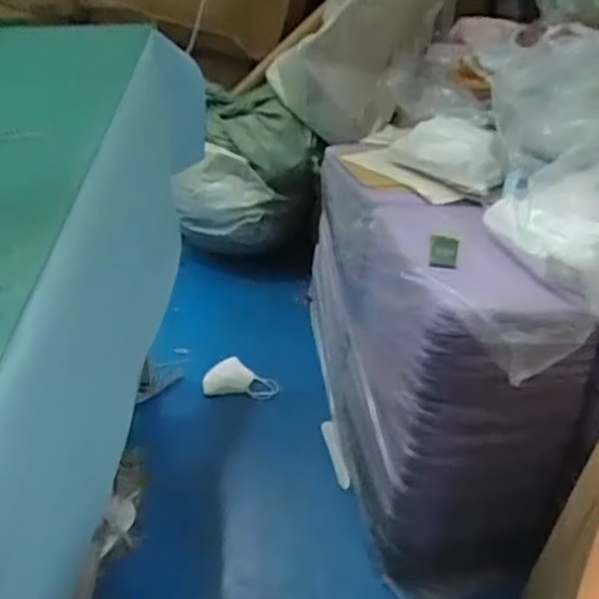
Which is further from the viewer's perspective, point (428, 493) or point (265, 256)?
point (265, 256)

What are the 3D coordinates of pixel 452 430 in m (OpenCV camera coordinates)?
(0.223, 0.192, 0.980)

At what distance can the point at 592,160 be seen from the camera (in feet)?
3.365

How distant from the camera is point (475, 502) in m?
1.037

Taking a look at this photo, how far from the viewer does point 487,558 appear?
3.563 ft

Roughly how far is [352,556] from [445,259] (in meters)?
0.536

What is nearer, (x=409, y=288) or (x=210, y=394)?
(x=409, y=288)

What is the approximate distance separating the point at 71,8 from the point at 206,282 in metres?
0.704

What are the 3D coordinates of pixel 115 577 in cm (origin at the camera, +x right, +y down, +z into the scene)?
(-29.7, 44.9, 105.2)

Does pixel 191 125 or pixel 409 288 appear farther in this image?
pixel 191 125

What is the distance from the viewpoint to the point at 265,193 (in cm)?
159.8

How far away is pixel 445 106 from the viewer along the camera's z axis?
1.241 meters

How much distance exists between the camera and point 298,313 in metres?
1.681

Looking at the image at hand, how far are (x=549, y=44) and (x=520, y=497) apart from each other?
0.751 m

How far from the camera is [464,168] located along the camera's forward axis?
1.211 metres

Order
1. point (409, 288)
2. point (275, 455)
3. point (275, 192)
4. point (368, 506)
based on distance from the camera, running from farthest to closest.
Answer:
point (275, 192) > point (275, 455) > point (368, 506) > point (409, 288)

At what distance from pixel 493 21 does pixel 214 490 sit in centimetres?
116.1

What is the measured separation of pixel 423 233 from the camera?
115.8 centimetres

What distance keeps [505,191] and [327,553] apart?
70.8cm

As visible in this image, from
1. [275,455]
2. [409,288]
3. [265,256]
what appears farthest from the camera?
[265,256]

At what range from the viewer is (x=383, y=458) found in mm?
1067

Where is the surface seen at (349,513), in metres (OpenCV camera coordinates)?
(0.090, 0.390, 1.215)

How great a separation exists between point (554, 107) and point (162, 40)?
0.637 metres
